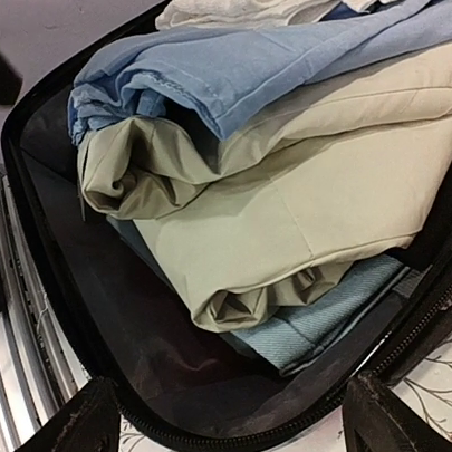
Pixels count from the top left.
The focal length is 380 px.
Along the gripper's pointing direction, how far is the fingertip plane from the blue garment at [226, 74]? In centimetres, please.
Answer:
Around 9.4 centimetres to go.
